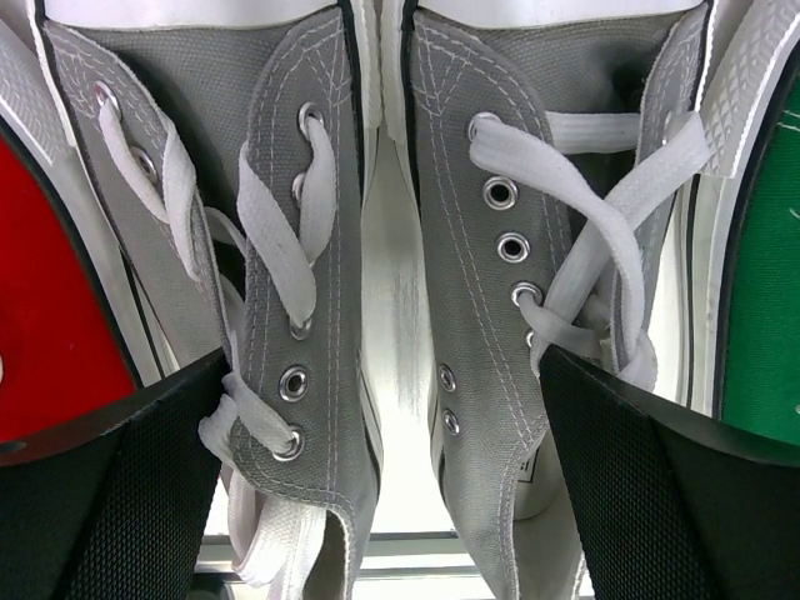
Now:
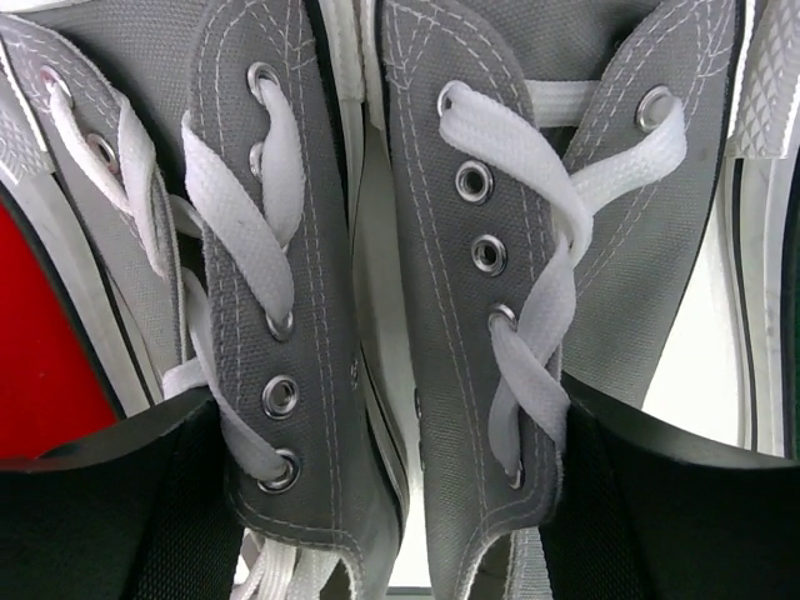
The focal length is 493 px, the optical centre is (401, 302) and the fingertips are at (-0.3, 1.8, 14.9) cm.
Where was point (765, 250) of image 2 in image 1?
[712, 251]
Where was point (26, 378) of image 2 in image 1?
[55, 346]
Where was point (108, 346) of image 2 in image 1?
[127, 320]
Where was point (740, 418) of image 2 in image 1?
[679, 384]
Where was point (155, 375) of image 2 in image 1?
[165, 347]
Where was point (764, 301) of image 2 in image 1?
[707, 292]
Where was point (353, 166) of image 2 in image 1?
[367, 180]
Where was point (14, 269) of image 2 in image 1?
[48, 246]
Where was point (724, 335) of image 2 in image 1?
[672, 318]
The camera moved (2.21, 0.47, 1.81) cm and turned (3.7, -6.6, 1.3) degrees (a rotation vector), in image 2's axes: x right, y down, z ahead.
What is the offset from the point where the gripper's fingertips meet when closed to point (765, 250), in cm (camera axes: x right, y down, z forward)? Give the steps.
In image 1: (712, 251)
Lens distortion: small
Corrected for the turn = (712, 251) rotated by (-3.7, 6.6, -1.3) degrees = (795, 272)
Shift in x = 795 - 765 = 30 px
Pixels from centre = 795 - 401 = 394 px
Depth = (focal length * move right - pixels from centre * move ahead) / shift = (493 * 2.21 - 394 * 1.81) / 30 = (1089.53 - 713.14) / 30 = 376.39 / 30 = 12.5 cm
Right of the camera ≈ 9.4 cm
Down from the camera ≈ -1.4 cm
From the fingertips = (right, down, depth) - fingertips = (9.4, -1.4, 12.5) - (-0.3, 1.8, 14.9) = (9.7, -3.2, -2.4) cm
Would the fingertips close on that exact spot? no
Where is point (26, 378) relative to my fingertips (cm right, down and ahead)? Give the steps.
In image 1: (55, 346)
Lens distortion: small
Corrected for the turn = (55, 346) rotated by (-3.7, 6.6, -1.3) degrees = (133, 381)
Shift in x = 133 - 26 = 107 px
Pixels from centre = 133 - 401 = -268 px
Depth = (focal length * move right - pixels from centre * move ahead) / shift = (493 * 2.21 - (-268) * 1.81) / 107 = (1089.53 - (-485.08)) / 107 = 1574.61 / 107 = 14.7 cm
Right of the camera = (x - centre x) * depth / focal length = (26 - 401) * 14.7 / 493 = -11.2 cm
Down from the camera = (y - centre y) * depth / focal length = (378 - 302) * 14.7 / 493 = 2.3 cm
From the fingertips = (right, down, depth) - fingertips = (-11.2, 2.3, 14.7) - (-0.3, 1.8, 14.9) = (-10.9, 0.5, -0.2) cm
Would the fingertips close on that exact spot? no
